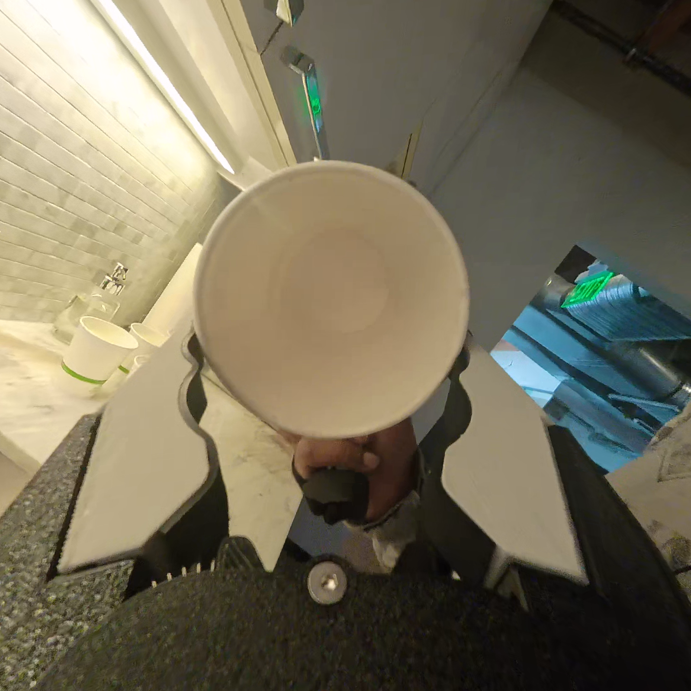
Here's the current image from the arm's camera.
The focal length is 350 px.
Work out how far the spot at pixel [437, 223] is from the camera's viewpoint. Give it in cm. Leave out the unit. 10.9
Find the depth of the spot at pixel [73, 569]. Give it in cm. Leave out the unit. 5.3
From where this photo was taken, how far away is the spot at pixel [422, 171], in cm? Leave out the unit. 124.9
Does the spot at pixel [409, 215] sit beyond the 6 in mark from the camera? no
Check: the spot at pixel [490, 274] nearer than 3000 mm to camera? yes
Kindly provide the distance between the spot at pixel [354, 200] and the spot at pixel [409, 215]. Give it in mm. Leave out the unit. 18
